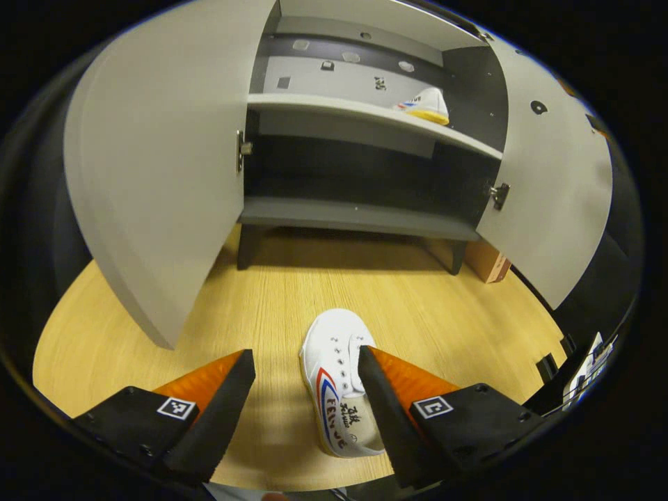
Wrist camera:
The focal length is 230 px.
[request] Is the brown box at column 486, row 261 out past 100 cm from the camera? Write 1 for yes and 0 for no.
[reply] 0
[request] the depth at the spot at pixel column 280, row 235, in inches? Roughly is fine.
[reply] Approx. 21 in.
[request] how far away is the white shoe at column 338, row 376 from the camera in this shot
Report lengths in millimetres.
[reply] Approx. 215 mm.
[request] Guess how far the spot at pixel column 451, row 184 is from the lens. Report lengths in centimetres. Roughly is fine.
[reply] Approx. 54 cm.
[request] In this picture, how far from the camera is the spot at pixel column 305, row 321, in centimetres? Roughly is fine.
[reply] Approx. 33 cm.
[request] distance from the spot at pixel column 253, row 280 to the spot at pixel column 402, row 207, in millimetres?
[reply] Approx. 361 mm.
